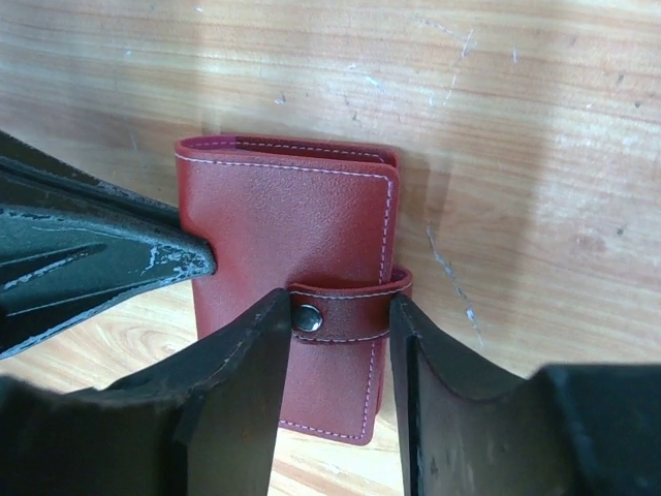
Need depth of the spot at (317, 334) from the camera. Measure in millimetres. Maybe 147 mm.
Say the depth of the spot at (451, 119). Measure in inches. The camera is 5 in from the spot at (451, 119).
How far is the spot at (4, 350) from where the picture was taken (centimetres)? The depth is 15 cm.
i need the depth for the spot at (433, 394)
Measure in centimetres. 7 cm.
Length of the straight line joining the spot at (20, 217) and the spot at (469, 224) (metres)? Roughly 0.13 m.
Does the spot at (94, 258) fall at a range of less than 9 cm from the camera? no
